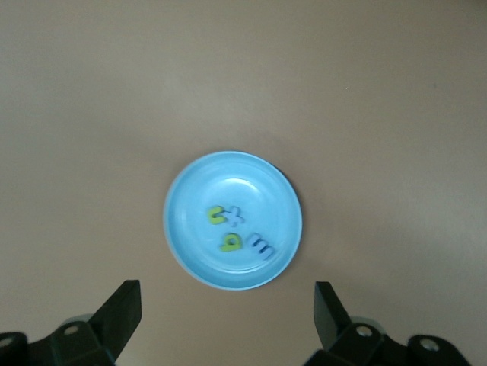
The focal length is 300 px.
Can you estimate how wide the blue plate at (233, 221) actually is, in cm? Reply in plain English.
The real-world width of the blue plate at (233, 221) is close to 20 cm.
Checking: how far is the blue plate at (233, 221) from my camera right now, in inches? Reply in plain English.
Relative to the camera, the blue plate at (233, 221) sits at a depth of 17 in.
